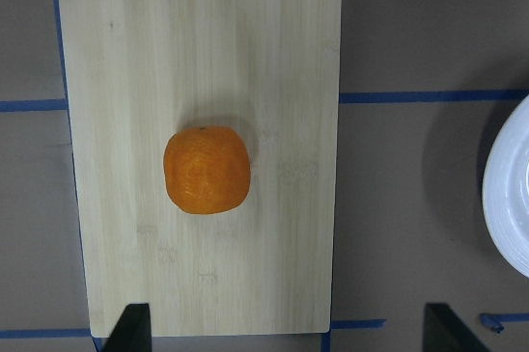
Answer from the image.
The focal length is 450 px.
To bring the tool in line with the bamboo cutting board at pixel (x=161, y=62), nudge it left.
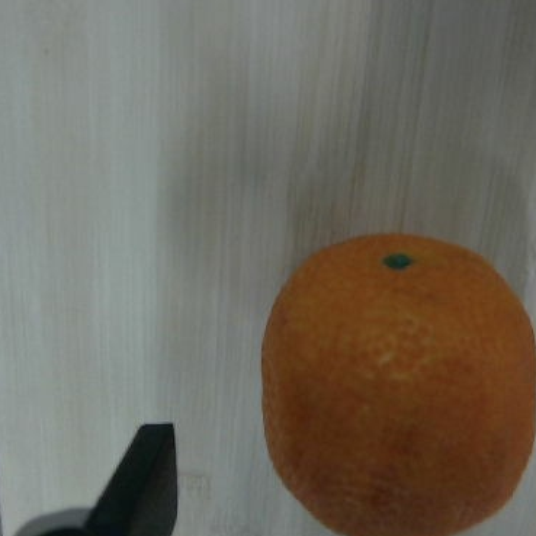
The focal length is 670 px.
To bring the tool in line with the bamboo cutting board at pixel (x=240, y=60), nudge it left.
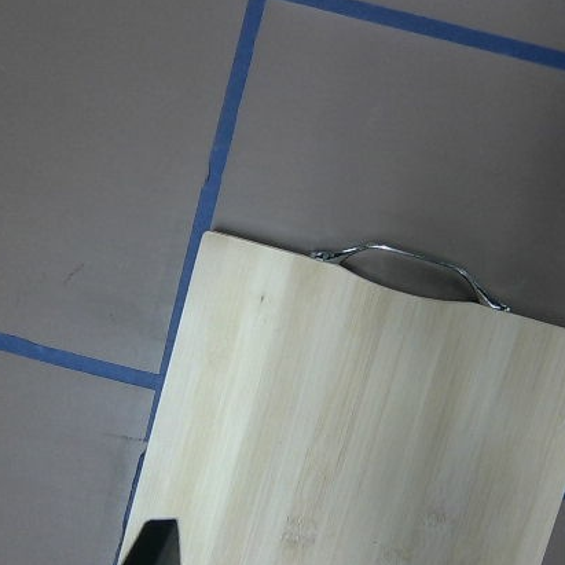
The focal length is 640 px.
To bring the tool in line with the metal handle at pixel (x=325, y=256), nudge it left.
